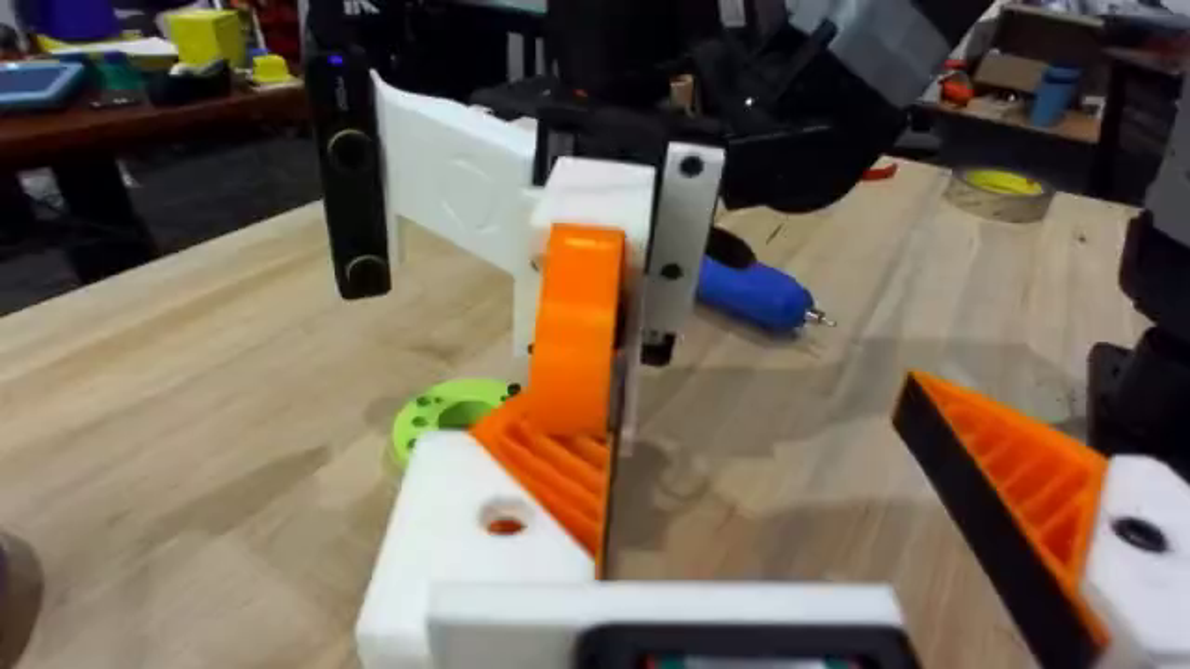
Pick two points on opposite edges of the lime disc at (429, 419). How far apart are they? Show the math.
Real size ≈ 7.7 cm
Endpoints: (390, 444), (493, 379)
Size in the image = √((493 - 390)² + (444 - 379)²) = 122 px
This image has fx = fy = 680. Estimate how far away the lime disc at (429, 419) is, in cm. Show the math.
Depth = focal length × real size / size in the image = 680 × 7.7 / 122 = 42.9 cm
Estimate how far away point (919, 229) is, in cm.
71.2
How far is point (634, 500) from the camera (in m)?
0.379
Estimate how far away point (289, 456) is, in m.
0.397
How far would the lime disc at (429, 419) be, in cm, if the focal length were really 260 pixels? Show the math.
Depth = focal length × real size / size in the image = 260 × 7.7 / 122 = 16.4 cm
